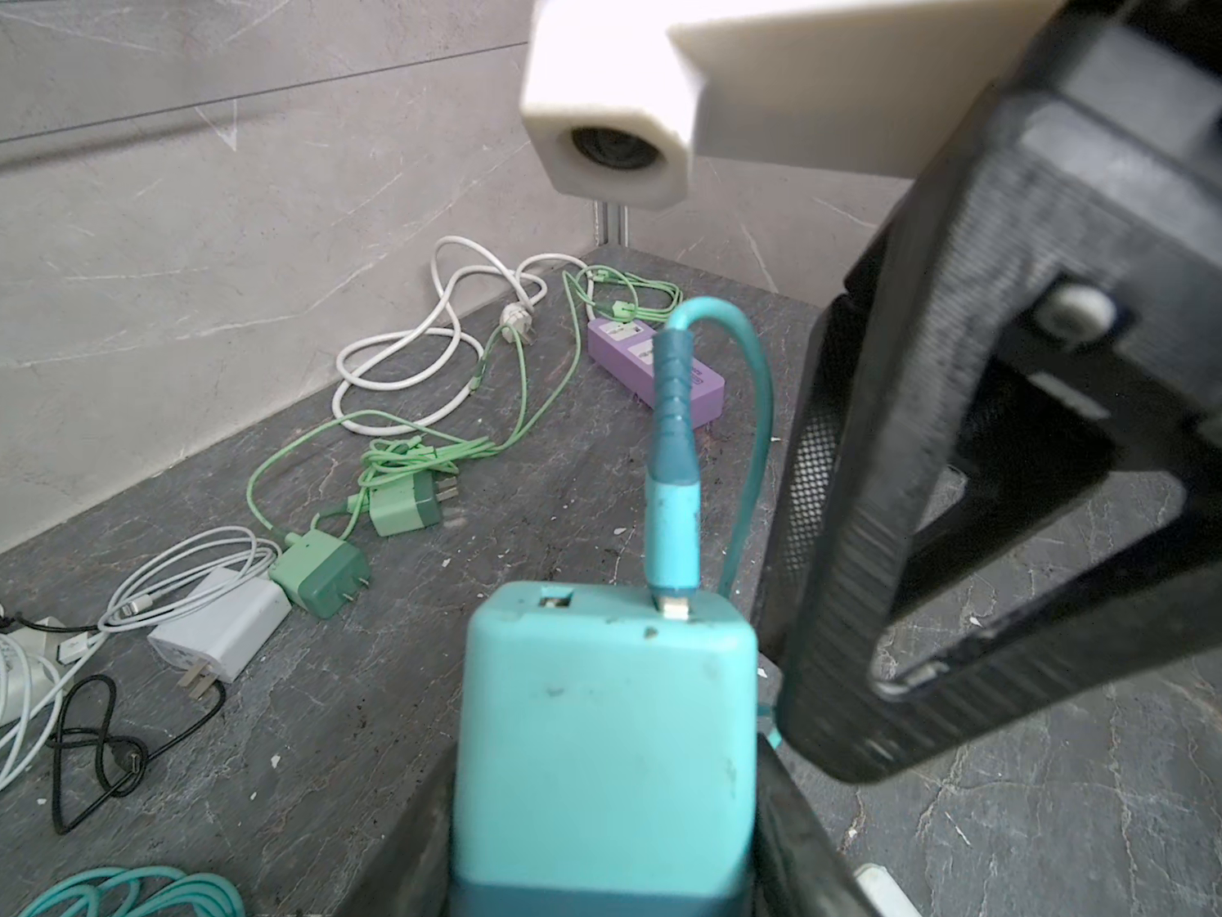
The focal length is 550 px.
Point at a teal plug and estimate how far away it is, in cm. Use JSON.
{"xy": [604, 698], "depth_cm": 7.2}
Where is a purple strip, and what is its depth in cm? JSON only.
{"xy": [636, 366], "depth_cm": 49.4}
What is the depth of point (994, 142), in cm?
6.0
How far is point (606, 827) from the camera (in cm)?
7.1
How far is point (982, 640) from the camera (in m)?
0.08
